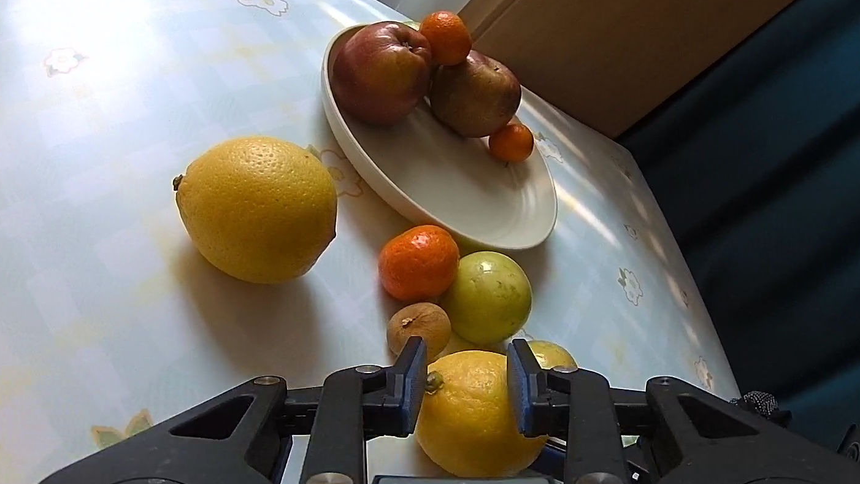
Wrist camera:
Prompt: If you crop this photo a little at a time from the top edge, which of the large lemon located at [256, 200] or the green fruit located at [488, 297] gets cut off first?
Response: the large lemon

Prompt: Suppose the large lemon located at [256, 200] and the green fruit located at [488, 297] swapped positions. From the camera's view, which side of the green fruit located at [488, 297] would the large lemon located at [256, 200] sit on, right or left?
Response: right

Prompt: Setting something down next to the small brown fruit located at [423, 319] but not between the large lemon located at [256, 200] and the small brown fruit located at [423, 319], which side of the small brown fruit located at [423, 319] should it go, right or left?
Response: right

Prompt: If a grayscale depth render shows close things white and distant things black, which would be blacker, the green fruit located at [488, 297] or the large lemon located at [256, 200]?
Response: the green fruit

